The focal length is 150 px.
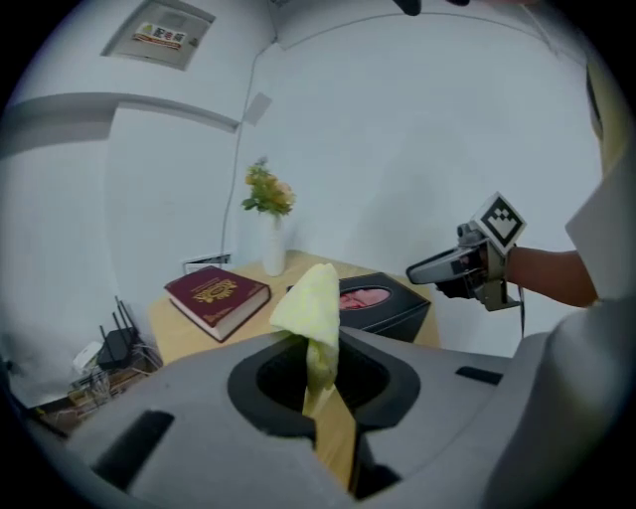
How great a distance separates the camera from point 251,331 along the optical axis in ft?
0.821

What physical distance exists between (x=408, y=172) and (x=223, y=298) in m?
0.642

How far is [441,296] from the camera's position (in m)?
0.432

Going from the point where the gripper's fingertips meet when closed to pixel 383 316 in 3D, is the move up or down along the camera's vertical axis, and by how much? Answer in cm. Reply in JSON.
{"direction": "down", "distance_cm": 2.8}

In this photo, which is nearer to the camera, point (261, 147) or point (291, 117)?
point (291, 117)

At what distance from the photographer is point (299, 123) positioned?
0.602 metres

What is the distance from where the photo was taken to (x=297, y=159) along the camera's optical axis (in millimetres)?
644

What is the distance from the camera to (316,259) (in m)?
0.628

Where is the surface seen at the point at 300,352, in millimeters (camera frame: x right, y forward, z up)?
(-10, 76, -56)

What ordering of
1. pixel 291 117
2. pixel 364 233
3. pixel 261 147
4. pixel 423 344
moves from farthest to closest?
pixel 261 147, pixel 291 117, pixel 364 233, pixel 423 344

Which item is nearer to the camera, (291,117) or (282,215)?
(282,215)

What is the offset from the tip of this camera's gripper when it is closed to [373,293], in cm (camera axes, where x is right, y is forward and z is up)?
(8.2, 12.1, -1.1)

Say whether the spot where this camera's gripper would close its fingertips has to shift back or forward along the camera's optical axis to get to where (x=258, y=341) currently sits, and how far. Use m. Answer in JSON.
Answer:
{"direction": "back", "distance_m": 0.038}

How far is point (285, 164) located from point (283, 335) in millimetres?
797

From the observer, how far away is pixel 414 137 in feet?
1.276

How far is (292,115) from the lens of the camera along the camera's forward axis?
0.611 meters

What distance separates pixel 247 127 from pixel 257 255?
2.681ft

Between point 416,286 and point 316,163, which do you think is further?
point 316,163

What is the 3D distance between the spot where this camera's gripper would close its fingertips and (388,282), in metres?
0.192

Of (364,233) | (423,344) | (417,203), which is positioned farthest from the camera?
(364,233)

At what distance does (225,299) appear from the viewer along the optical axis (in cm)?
26.3

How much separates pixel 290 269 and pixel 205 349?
14.01 inches

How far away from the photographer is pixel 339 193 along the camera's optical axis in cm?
57.6

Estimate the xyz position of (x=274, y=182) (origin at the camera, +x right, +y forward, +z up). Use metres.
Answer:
(-0.115, 0.373, 0.192)

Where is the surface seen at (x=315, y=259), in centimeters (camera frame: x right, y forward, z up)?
(-0.9, 62.7, -2.5)

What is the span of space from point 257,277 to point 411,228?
0.534m

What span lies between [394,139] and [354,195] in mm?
256
